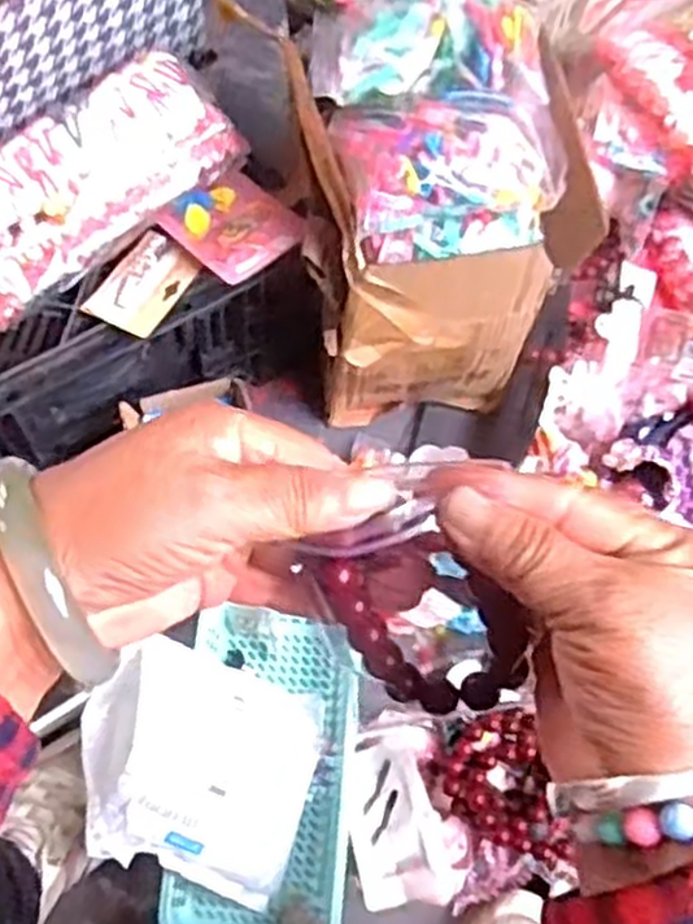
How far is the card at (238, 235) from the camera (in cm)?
70.5
